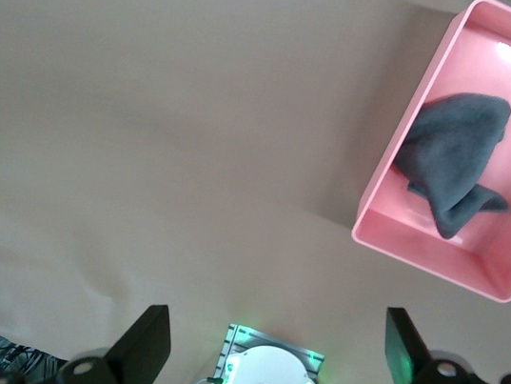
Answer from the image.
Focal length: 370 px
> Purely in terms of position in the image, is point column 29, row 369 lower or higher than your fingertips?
lower
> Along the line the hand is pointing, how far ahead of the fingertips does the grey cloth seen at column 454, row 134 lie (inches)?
13.8
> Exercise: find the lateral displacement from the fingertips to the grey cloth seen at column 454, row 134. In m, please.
right by 0.218
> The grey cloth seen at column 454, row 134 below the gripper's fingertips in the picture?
no
